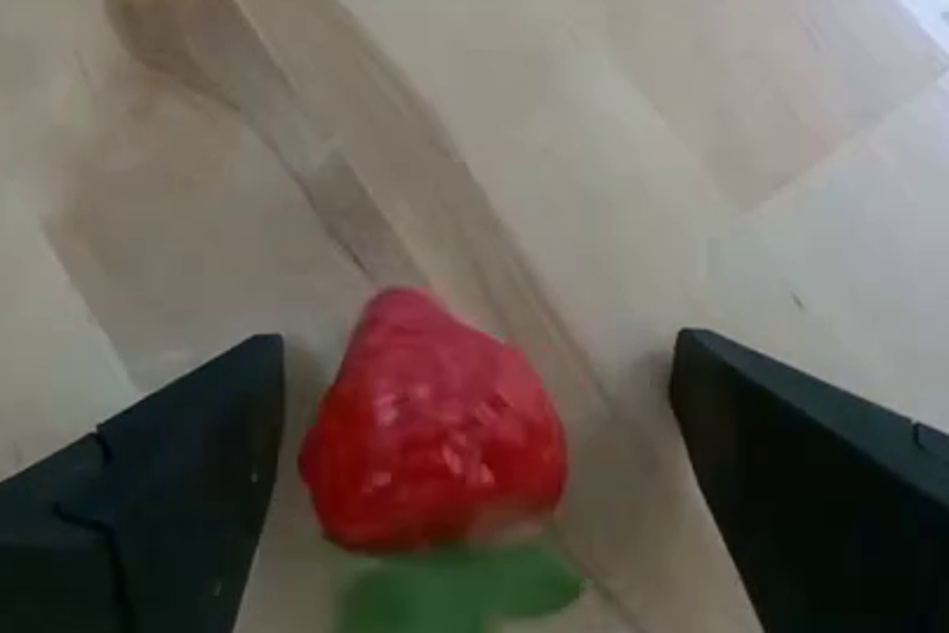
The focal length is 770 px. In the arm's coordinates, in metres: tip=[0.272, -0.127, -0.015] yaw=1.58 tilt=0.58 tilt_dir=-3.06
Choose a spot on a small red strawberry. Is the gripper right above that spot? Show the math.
Small red strawberry: pixel (434, 422)
Where the gripper would land: (498, 373)
Offset right in the picture ≈ -0.008 m
Offset up in the picture ≈ -0.007 m
Picture right, in the arm's axes = (cos(yaw), sin(yaw)) = (cos(1.58), sin(1.58)) = (-0.009, 1.000)
Picture up, in the arm's axes = (-sin(yaw), cos(yaw)) = (-1.000, -0.009)
Move = offset right × picture right + offset up × picture up = -0.008 × (-0.009, 1.000) + (-0.007) × (-1.000, -0.009) = (0.007, -0.008) m
Goal = tip + move = (0.272, -0.127) + (0.007, -0.008) = (0.279, -0.135) m
Distance to move = √(0.007² + (-0.008)²) = 0.011 m
Lined up (within 0.02 m)? 0.011 < 0.02, so yes
